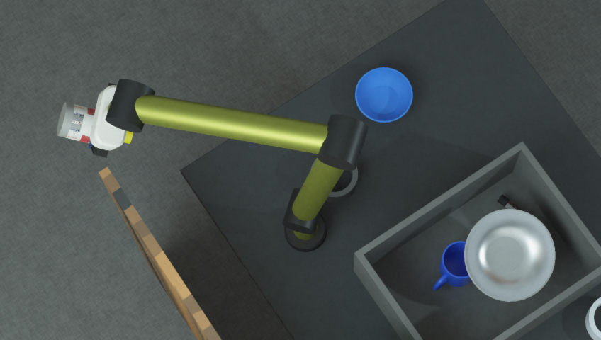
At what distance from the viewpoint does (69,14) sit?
4236 mm

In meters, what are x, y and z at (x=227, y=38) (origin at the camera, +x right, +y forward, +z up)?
(-0.182, 4.209, 0.329)

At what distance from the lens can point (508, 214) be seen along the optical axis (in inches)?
130.08

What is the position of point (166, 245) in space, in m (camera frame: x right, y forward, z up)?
(-0.325, 4.074, -0.183)

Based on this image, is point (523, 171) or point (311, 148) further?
point (523, 171)

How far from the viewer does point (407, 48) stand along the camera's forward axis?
3539mm

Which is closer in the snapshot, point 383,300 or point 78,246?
point 383,300

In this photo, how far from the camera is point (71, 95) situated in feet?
13.714

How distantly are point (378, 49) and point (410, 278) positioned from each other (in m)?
0.496

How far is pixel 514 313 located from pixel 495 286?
103 mm

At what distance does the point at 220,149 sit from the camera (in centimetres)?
349.1

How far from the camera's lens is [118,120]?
111.35 inches

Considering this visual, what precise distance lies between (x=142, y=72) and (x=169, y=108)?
1.406 metres

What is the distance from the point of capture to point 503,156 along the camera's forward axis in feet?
10.813

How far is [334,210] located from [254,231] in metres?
0.170

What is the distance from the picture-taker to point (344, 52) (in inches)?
165.02

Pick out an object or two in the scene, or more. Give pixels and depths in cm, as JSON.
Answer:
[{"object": "mug", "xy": [453, 267], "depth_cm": 340.6}]

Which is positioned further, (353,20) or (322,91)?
(353,20)
